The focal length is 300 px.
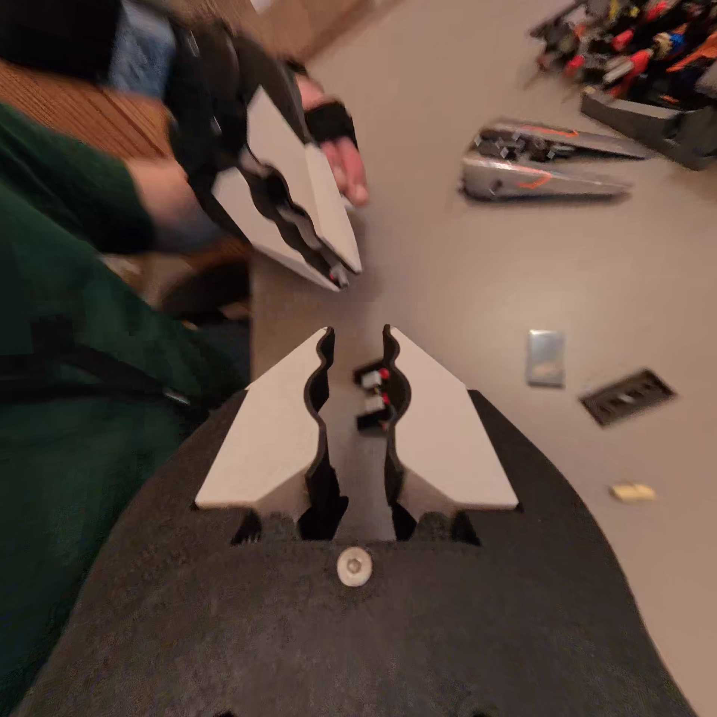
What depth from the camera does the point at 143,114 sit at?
1.527 ft

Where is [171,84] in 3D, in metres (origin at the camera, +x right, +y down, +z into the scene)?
(-0.109, -0.160, 0.176)

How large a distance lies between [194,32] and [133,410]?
9.05 inches

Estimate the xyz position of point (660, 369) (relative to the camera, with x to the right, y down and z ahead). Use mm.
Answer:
(142, 5, 141)

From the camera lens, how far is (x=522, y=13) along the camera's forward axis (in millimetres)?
308

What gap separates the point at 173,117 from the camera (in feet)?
0.600

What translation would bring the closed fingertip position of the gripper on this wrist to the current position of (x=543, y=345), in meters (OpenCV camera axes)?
(0.100, 0.008, 0.012)

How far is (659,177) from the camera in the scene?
179 mm

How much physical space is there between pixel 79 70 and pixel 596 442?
0.968ft

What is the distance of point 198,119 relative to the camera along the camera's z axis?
0.567 feet

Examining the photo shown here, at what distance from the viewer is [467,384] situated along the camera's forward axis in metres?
0.176

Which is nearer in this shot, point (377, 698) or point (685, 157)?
point (377, 698)

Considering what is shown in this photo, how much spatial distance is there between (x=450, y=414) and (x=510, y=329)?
0.118m

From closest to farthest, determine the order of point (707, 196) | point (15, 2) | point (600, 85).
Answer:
point (15, 2)
point (707, 196)
point (600, 85)

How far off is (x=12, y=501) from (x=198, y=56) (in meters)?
0.250

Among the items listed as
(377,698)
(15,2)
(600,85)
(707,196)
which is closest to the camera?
(377,698)

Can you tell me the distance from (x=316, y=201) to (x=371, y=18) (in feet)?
1.828

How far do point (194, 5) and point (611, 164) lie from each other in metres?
0.584

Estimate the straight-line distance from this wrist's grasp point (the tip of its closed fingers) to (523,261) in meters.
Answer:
0.123

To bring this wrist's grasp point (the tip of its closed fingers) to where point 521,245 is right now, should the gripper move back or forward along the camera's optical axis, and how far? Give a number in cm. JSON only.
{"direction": "forward", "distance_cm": 4.6}

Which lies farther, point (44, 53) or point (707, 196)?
point (707, 196)

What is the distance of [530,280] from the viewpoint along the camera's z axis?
18.6 cm

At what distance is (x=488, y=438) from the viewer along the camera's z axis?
3.06 inches

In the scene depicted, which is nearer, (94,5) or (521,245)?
(94,5)

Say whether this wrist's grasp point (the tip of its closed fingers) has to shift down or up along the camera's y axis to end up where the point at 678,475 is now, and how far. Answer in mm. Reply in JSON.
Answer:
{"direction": "down", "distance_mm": 63}

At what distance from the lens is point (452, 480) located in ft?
0.221

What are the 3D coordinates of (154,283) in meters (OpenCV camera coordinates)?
(-1.373, -0.501, 2.024)
